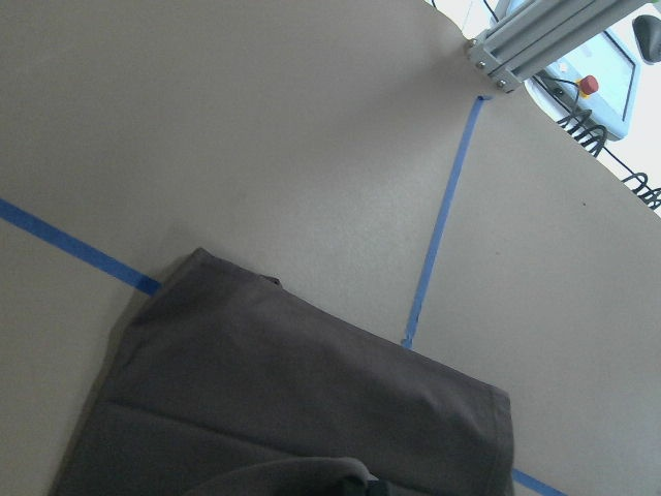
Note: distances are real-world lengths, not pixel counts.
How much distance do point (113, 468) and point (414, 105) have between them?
391 millimetres

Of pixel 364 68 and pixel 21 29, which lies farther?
pixel 364 68

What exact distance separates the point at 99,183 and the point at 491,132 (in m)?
0.393

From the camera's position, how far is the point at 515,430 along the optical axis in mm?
438

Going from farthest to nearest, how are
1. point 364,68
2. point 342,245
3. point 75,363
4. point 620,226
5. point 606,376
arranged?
point 620,226 → point 606,376 → point 364,68 → point 342,245 → point 75,363

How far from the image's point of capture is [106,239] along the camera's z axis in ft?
0.999

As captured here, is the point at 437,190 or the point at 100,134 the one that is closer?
the point at 100,134

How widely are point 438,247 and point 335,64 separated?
191mm

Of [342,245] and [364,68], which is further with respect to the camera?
[364,68]

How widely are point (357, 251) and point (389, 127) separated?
0.130m

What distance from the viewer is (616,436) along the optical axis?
0.506m

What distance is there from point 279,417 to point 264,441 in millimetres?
18

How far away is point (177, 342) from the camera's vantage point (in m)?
0.309

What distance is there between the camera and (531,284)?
49.5 cm

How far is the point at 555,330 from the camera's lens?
0.497 metres

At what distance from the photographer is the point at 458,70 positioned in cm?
51.5

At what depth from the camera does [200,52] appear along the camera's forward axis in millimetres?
370

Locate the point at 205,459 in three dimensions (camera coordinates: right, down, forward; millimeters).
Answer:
(-79, 131, 302)

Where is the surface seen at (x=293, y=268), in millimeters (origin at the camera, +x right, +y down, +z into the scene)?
(-28, 13, 364)

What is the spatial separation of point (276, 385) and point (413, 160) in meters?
0.244

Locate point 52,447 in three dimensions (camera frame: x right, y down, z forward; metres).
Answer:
(-0.155, 0.110, 0.265)

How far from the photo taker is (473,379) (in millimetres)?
427

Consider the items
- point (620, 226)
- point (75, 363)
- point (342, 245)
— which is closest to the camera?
point (75, 363)
